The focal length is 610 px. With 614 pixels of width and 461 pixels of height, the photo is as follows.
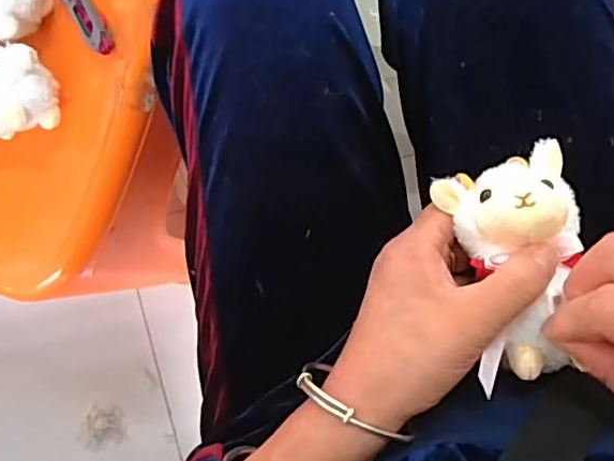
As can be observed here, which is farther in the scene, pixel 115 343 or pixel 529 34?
pixel 115 343

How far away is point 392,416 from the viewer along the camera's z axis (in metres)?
0.29

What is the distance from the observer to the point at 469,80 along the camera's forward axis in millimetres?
336

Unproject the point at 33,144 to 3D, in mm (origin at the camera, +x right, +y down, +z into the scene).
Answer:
(-220, -69, 493)

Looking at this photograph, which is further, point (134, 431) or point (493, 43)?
point (134, 431)

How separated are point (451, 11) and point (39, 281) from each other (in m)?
0.38

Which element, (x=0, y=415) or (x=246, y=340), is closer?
(x=246, y=340)

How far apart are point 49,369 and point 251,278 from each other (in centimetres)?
58.5

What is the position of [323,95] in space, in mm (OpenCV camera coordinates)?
(9, -75, 340)

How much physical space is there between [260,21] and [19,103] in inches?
8.68

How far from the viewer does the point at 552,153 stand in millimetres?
309

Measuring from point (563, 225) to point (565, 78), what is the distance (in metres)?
0.08

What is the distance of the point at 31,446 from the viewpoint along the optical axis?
855mm

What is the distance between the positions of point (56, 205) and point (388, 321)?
12.30 inches

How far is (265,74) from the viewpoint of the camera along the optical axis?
0.33 m

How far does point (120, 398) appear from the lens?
32.71 inches

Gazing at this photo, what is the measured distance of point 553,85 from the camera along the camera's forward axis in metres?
0.32

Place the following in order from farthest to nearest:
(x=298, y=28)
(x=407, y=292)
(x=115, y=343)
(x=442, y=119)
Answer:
1. (x=115, y=343)
2. (x=442, y=119)
3. (x=298, y=28)
4. (x=407, y=292)

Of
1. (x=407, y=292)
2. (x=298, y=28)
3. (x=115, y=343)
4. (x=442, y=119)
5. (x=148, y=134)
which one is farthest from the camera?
(x=115, y=343)

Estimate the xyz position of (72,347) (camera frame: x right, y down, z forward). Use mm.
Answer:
(-309, 154, 802)

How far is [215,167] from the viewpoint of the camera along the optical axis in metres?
0.35

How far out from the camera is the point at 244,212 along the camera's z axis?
345 millimetres

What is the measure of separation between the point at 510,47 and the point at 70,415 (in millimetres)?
756
